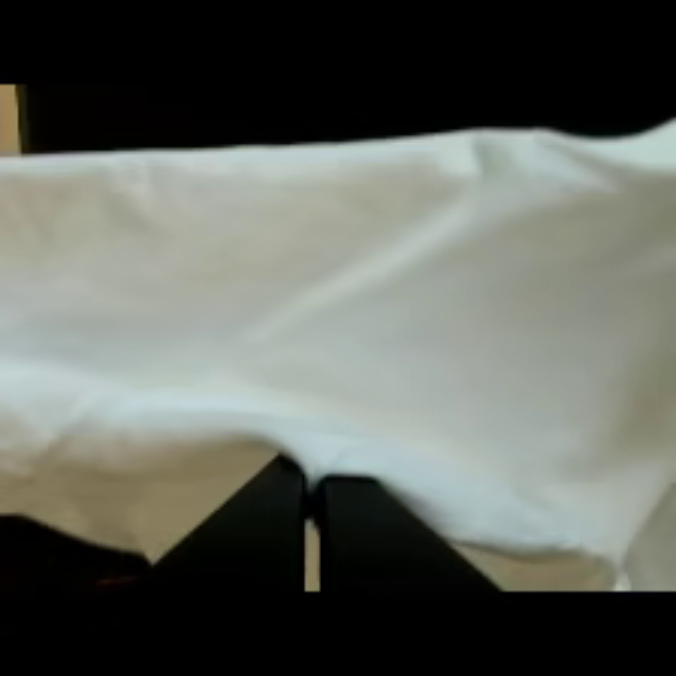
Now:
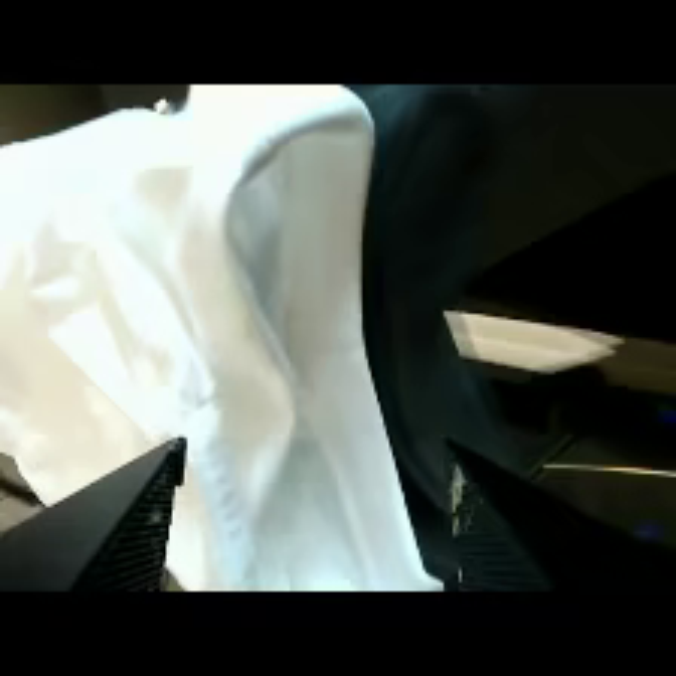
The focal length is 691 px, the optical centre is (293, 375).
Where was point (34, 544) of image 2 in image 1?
on the gripper
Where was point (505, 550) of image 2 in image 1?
on the gripper
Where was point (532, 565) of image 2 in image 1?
on the gripper
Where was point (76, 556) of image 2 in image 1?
on the gripper
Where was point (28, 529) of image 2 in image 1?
on the gripper
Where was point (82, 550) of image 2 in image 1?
on the gripper
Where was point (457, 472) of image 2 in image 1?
on the gripper
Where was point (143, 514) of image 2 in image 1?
on the gripper
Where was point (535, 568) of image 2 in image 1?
on the gripper
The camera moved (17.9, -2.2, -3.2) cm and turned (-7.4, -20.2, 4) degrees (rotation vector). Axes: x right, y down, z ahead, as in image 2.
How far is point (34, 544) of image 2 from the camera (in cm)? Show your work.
Match in image 1: it moves with the camera, so can't triangulate
Depth by eye ≈ 11.1 cm
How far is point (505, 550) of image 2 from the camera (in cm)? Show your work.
Match in image 1: it moves with the camera, so can't triangulate
Depth by eye ≈ 12.7 cm
